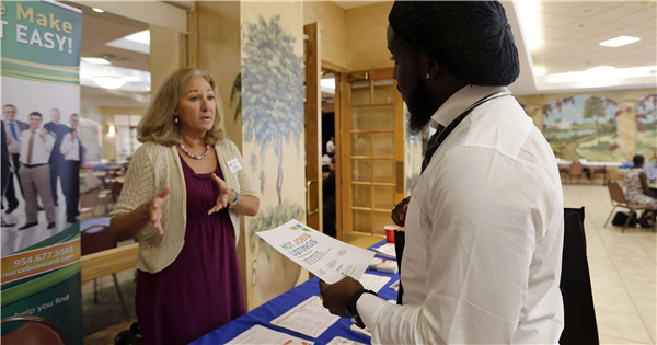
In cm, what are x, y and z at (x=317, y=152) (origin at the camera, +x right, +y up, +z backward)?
(-12, 20, -397)

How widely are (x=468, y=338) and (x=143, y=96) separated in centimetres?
331

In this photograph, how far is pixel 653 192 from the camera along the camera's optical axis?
7109 mm

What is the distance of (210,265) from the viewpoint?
1.83 m

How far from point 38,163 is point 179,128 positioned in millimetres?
678

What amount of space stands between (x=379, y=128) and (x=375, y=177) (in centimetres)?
70

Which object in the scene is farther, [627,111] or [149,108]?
[627,111]

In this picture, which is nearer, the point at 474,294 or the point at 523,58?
the point at 474,294

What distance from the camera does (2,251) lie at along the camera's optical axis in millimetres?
1769

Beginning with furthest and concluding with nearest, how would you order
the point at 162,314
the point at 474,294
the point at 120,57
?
the point at 120,57
the point at 162,314
the point at 474,294

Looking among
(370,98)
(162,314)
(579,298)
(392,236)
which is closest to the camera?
(579,298)

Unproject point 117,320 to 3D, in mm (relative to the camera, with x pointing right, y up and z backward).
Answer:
(-1862, -1306, -3461)

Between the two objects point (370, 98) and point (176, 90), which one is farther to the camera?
point (370, 98)

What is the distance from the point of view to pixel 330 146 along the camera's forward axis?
8.49 meters

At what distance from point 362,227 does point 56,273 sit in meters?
4.25

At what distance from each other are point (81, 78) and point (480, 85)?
316 centimetres

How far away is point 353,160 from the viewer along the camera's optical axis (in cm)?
576

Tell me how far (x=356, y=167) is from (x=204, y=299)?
13.5 feet

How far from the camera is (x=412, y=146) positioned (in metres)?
5.44

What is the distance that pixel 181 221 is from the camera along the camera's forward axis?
1750mm

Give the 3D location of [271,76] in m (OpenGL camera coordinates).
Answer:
(-0.46, 0.78, -3.16)

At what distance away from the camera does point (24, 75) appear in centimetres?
178

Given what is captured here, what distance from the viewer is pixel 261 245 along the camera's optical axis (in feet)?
10.5
